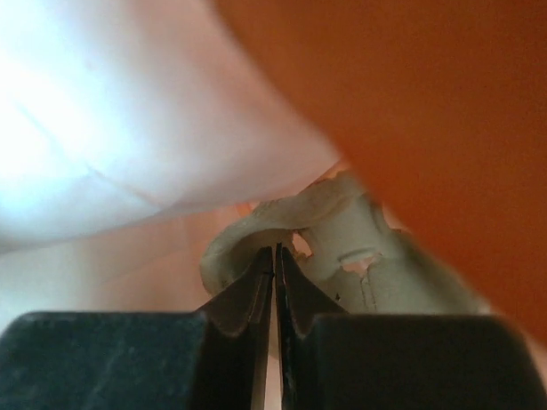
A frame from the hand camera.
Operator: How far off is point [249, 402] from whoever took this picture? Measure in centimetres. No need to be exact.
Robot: 6 cm.
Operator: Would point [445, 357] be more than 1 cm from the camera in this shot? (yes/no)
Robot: Yes.
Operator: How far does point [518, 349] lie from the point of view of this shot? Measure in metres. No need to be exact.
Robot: 0.03 m.
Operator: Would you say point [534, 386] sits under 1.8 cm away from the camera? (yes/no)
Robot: No.
